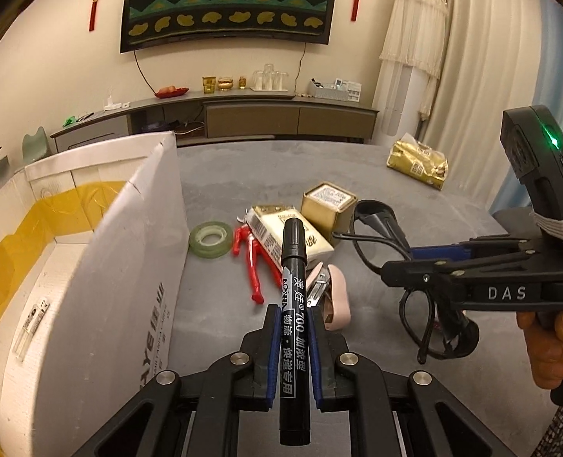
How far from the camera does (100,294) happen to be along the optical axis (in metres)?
0.071

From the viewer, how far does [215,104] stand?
1.216 metres

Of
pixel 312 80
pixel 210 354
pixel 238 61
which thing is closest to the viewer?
pixel 210 354

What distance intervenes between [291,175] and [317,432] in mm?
341

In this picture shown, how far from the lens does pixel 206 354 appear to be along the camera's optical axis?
0.151 meters

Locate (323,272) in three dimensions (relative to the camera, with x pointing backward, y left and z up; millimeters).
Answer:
(-193, -35, -36)

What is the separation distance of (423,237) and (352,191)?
0.127 meters

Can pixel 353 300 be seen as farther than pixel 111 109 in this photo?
No

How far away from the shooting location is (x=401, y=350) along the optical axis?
15.9cm

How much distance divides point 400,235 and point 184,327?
0.590 feet

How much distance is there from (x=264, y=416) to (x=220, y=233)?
177 millimetres

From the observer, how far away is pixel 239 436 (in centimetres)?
10.7

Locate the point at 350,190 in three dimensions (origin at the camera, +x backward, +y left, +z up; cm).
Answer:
(-35.7, -10.5, 6.0)

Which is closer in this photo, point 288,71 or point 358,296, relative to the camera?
point 358,296

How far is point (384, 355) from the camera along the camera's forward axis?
0.513 feet

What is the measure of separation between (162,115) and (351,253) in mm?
1687

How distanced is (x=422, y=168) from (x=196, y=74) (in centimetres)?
154.8

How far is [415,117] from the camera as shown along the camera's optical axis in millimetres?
1431

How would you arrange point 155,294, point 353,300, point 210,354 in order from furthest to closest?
point 353,300
point 210,354
point 155,294

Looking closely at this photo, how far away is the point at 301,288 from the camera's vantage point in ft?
0.396

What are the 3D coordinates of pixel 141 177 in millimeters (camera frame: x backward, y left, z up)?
(-120, 80, 31)

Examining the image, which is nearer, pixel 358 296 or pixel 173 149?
pixel 173 149

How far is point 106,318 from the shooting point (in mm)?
72
